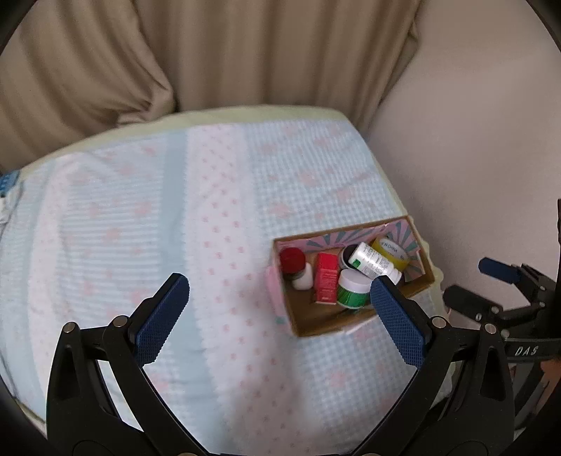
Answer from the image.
<question>In this picture, how far from the camera is the red carton seen at <327, 279>?</question>
<answer>Approx. 0.392 meters</answer>
<question>In this picture, how far from the camera is the pastel cloth seen at <175, 218>?</question>
<answer>Approx. 0.456 meters</answer>
<question>In this picture, how far from the camera is the spot at pixel <374, 139>?</question>
<answer>Approx. 0.868 meters</answer>
<question>In this picture, how far from the camera is the red-capped bottle seen at <293, 261>?</question>
<answer>Approx. 0.376 meters</answer>
<question>In this picture, how far from the camera is the white pill bottle seen at <373, 263>?</question>
<answer>Approx. 0.361 meters</answer>
